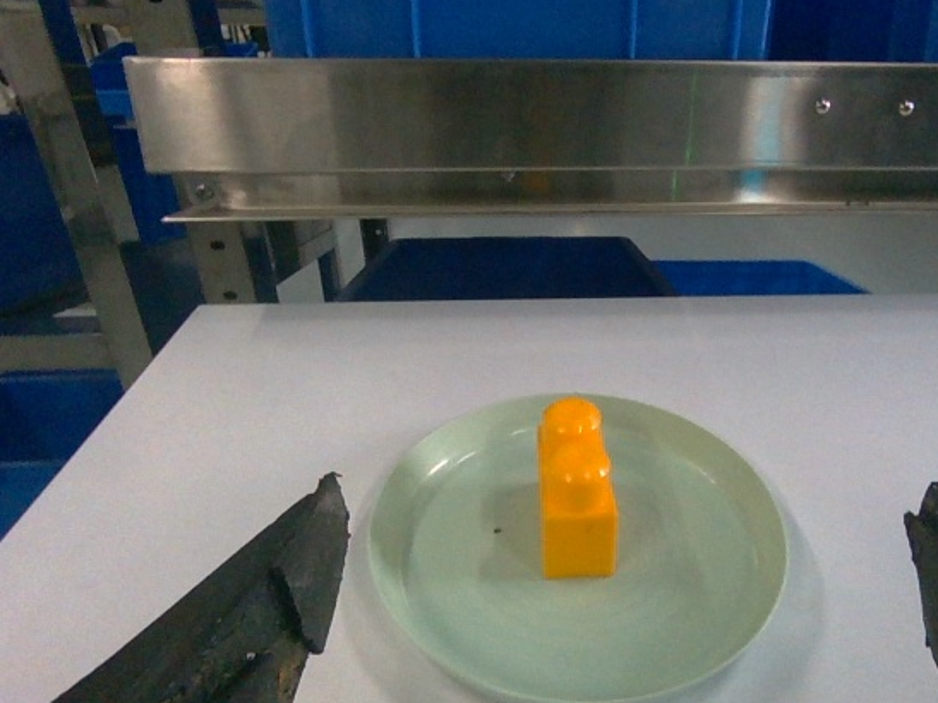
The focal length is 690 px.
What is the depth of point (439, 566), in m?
0.298
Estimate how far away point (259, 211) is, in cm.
46.9
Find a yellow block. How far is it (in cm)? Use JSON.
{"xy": [578, 486], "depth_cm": 27.3}
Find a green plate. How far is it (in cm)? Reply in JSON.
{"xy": [721, 607], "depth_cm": 27.9}
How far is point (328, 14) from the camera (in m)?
0.410
